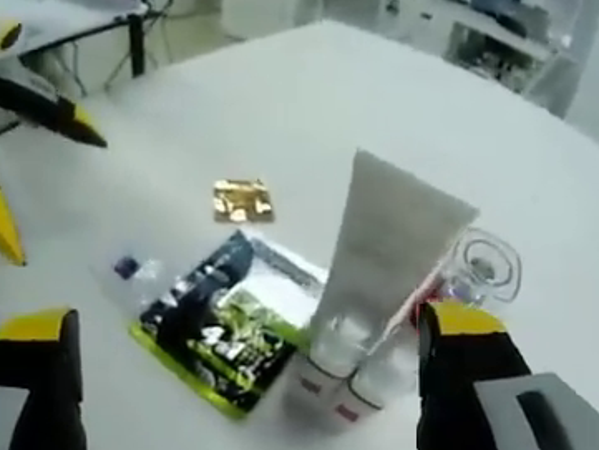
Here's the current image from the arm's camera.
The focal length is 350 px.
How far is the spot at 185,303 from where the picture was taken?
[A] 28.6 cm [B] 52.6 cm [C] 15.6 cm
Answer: A
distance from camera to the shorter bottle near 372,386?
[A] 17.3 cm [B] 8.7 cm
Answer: A
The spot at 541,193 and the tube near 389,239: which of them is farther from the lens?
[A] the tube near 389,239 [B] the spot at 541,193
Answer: B
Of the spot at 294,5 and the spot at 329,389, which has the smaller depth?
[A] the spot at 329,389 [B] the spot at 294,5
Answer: A
